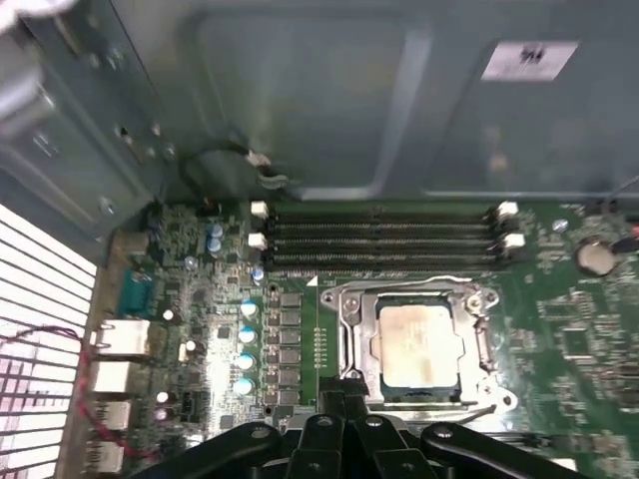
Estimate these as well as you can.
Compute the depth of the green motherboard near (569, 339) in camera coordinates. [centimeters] 22.3 centimeters, roughly.
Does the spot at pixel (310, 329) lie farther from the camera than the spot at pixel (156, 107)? yes
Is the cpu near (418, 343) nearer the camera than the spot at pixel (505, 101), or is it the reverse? The spot at pixel (505, 101) is nearer.
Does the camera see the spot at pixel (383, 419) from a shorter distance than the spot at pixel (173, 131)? yes
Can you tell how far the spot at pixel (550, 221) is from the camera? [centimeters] The depth is 25.1 centimeters.
